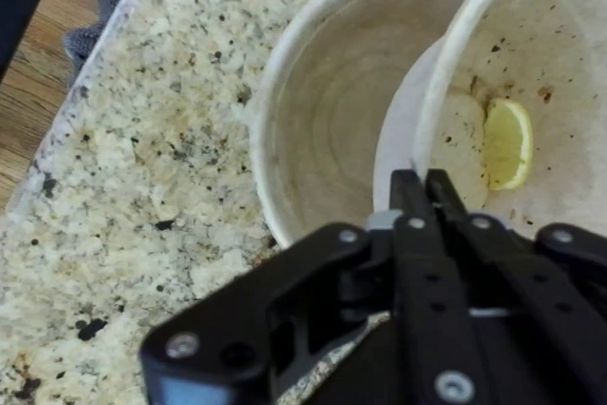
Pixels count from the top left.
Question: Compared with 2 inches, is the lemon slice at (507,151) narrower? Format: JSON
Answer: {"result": true}

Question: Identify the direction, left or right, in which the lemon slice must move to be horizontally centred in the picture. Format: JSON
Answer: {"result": "left"}

